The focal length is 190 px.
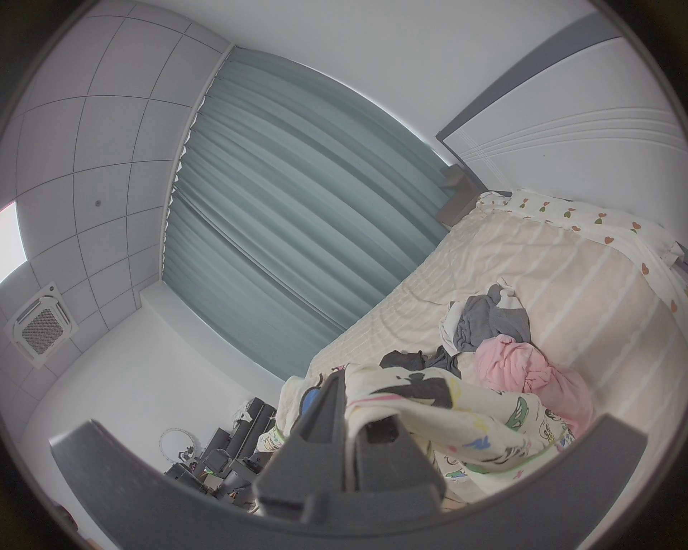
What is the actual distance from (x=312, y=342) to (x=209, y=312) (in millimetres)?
1610

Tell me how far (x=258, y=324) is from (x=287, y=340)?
41.4 centimetres

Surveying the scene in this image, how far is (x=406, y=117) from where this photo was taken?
0.905 meters

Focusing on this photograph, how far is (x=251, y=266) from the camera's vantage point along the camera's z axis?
5.830ft

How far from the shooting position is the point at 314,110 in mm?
1102

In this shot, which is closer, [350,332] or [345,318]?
[350,332]

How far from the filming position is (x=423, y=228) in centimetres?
136.0

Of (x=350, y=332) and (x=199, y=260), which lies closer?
(x=350, y=332)

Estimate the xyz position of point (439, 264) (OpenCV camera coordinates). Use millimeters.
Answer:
(509, -54, 917)

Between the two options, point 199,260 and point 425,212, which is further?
point 199,260

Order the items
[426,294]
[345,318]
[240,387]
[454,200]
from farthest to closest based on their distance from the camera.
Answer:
[240,387], [345,318], [454,200], [426,294]

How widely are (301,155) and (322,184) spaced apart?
296mm

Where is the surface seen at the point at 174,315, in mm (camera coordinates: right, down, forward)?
(-2565, 619, 2166)

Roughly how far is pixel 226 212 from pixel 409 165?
1684 mm

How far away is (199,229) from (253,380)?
2188mm

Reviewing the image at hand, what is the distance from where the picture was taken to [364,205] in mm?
1348

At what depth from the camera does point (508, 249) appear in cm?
43.5

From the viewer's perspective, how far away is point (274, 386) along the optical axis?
2.474 metres

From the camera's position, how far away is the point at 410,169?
120.8cm

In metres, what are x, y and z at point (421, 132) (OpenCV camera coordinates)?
(0.505, -0.916, 0.959)

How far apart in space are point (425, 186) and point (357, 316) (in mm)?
1287

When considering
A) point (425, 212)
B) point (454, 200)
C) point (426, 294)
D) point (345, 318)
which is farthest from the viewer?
point (345, 318)

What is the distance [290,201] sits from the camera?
1.435 meters
